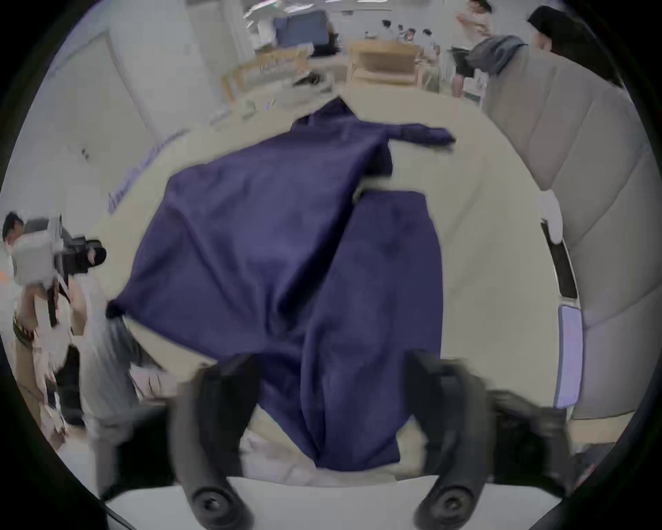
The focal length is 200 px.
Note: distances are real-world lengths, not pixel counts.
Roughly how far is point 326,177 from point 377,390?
28.4 cm

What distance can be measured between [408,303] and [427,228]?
11.5cm

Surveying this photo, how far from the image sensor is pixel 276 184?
30.1 cm

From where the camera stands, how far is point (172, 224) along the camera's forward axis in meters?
0.309

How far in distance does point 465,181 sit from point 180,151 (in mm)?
978

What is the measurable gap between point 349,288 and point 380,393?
11.3cm

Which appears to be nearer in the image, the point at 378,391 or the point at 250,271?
the point at 378,391

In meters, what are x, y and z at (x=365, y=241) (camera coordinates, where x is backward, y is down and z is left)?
(-0.234, -0.029, -0.042)

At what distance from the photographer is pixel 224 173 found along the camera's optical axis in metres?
0.348

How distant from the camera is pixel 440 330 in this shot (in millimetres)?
186

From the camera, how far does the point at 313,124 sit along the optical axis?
37.0cm

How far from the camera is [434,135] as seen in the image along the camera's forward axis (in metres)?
0.328

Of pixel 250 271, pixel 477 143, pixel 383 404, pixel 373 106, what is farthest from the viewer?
pixel 373 106

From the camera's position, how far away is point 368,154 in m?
0.289

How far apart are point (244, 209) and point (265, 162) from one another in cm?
11.4

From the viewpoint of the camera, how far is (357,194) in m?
0.292

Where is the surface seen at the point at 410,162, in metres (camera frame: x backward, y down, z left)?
(-0.324, -0.197, -0.152)

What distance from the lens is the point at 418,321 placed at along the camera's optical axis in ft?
0.637

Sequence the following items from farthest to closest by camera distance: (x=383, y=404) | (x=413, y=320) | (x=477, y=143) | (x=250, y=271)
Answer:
(x=477, y=143), (x=250, y=271), (x=413, y=320), (x=383, y=404)

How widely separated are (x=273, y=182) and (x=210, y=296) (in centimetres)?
20.9

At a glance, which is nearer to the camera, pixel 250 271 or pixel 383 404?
pixel 383 404

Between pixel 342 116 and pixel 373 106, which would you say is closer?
pixel 342 116

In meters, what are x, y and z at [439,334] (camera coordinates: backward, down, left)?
(-0.184, 0.075, -0.117)
